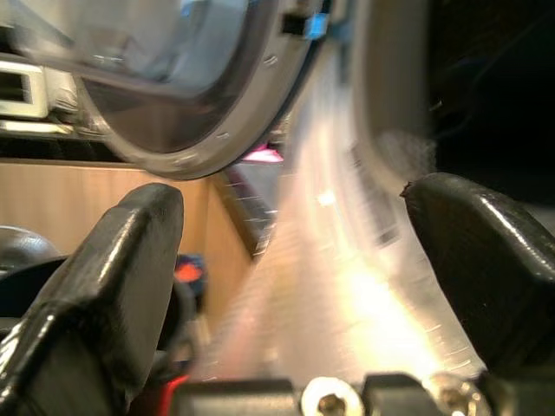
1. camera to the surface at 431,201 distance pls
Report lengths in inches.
3.4 inches, roughly.
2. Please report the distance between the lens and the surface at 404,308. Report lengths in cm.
20.7 centimeters or so.
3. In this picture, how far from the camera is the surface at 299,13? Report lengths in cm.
It's 27.6 centimeters away.
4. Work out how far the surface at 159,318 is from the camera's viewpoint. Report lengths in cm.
It's about 7.6 centimeters away.
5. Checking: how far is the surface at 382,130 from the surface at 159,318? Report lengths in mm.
I'd say 258 millimeters.
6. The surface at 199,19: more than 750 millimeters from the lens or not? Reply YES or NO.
NO.
